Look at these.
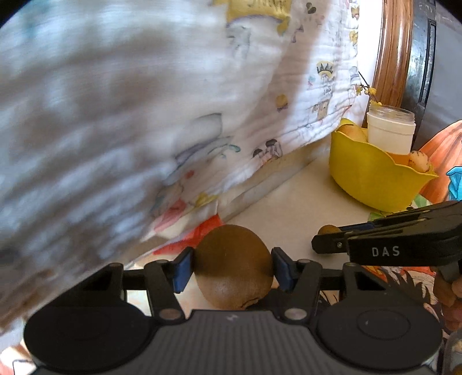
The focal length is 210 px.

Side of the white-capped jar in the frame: right.
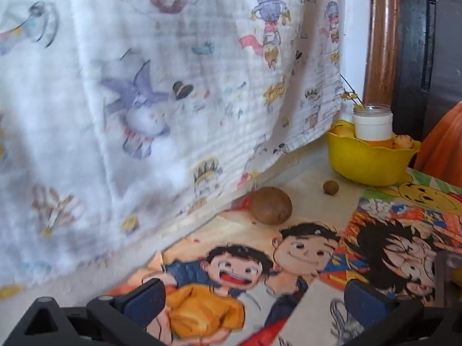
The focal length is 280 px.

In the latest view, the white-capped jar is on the right.
